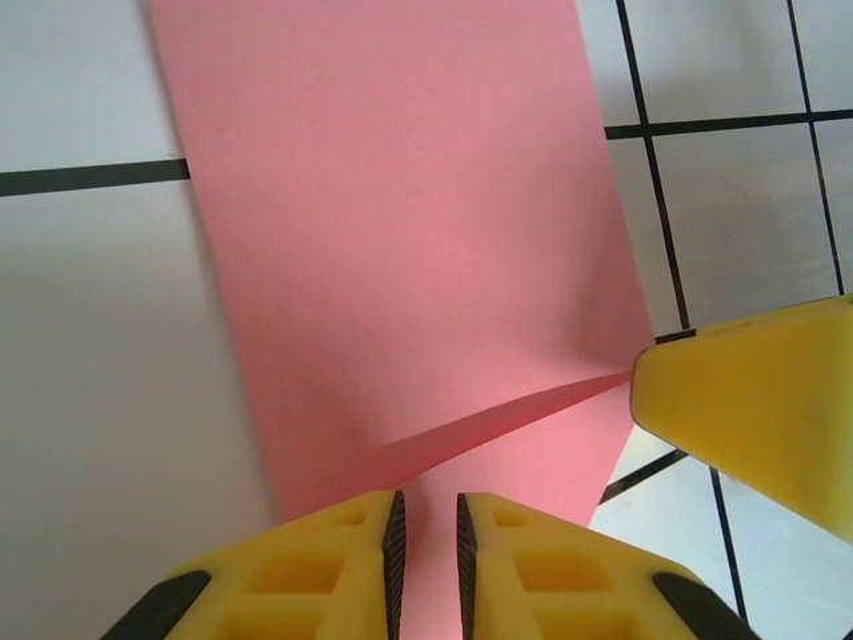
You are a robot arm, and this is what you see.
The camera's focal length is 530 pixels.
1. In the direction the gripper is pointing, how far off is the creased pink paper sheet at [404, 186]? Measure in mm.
55 millimeters ahead.
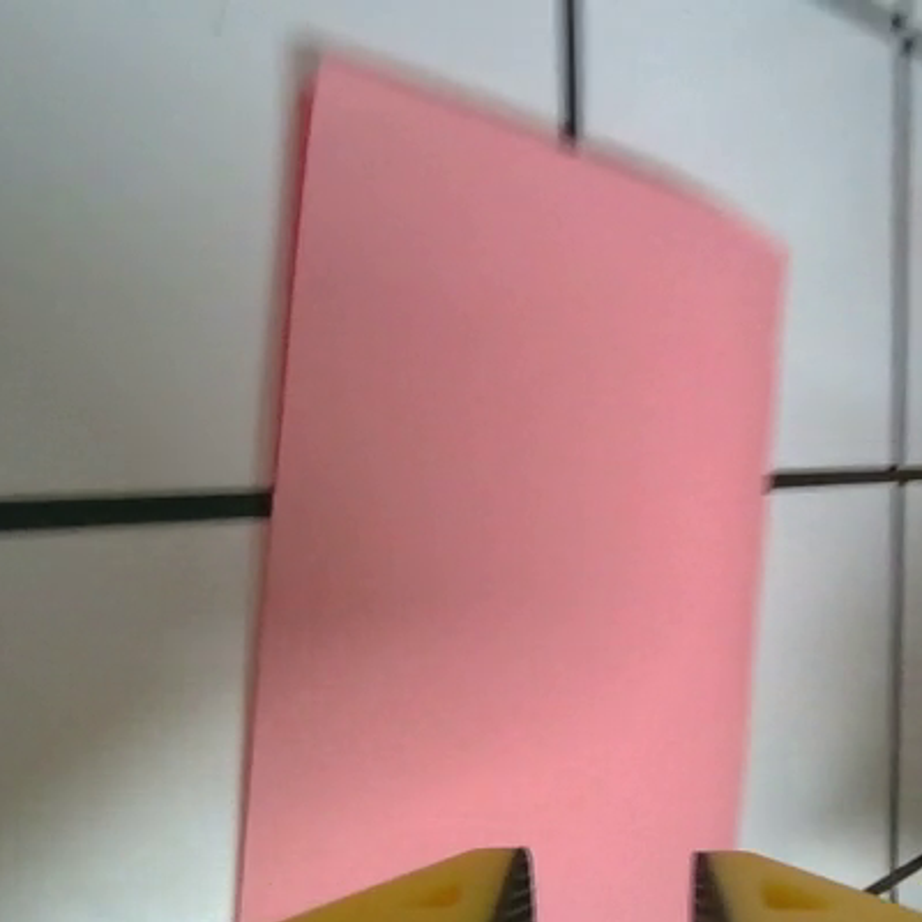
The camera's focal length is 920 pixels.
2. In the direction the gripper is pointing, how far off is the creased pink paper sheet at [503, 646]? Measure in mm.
51 millimeters ahead.
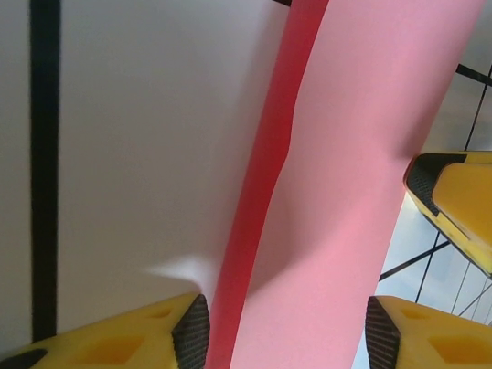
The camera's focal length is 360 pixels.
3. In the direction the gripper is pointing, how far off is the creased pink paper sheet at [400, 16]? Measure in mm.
56 millimeters ahead.
